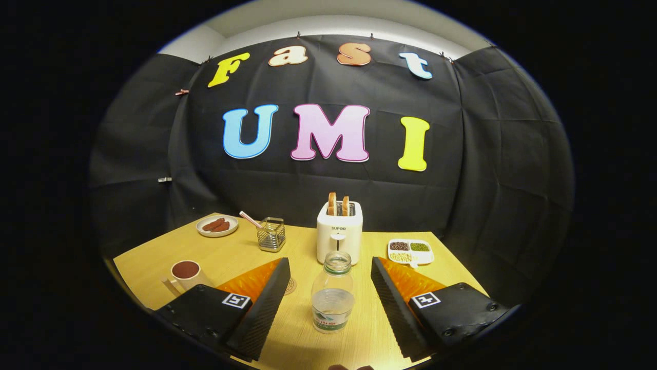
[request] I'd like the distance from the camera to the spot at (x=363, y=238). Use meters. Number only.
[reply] 0.604
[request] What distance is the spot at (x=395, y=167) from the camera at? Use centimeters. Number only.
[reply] 71.3
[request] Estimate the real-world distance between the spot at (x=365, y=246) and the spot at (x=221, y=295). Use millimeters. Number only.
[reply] 533
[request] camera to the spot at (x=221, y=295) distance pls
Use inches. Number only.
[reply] 2.4
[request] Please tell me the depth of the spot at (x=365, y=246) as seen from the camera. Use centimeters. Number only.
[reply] 54.3
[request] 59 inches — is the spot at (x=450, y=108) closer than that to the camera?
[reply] Yes.
